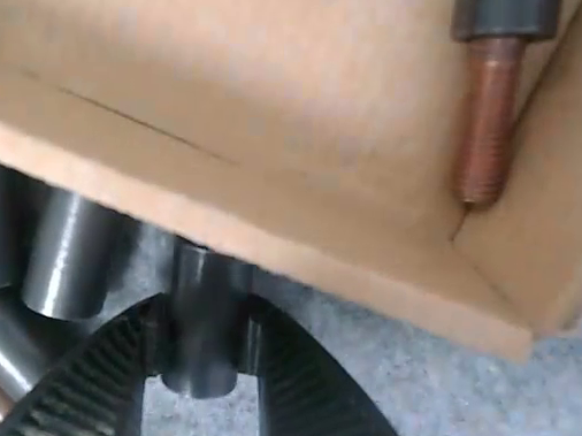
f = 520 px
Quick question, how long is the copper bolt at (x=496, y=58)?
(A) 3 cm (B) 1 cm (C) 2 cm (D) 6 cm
(A) 3 cm
